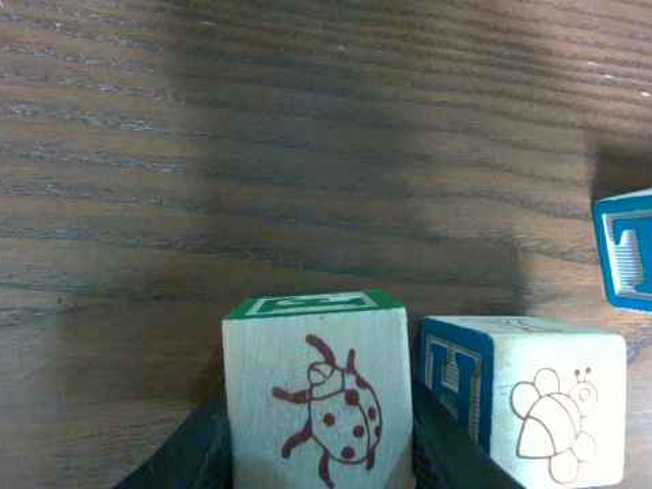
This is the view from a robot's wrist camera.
the point at column 467, row 253 vs the point at column 288, row 304 depth delta (cm): 2.6
dist the point at column 288, row 304 to the point at column 182, row 341 (cm): 2.7
the point at column 182, row 341 or the point at column 290, row 419 in front: point at column 290, row 419
Distance (the point at column 118, row 394, the point at column 467, row 253) (cm): 8.8
the point at column 258, row 150 → the point at column 88, row 136 length (cm): 3.6
the point at column 258, row 150 observed depth (cm): 10.0
camera-to-point at column 118, row 394 distance (cm): 9.2
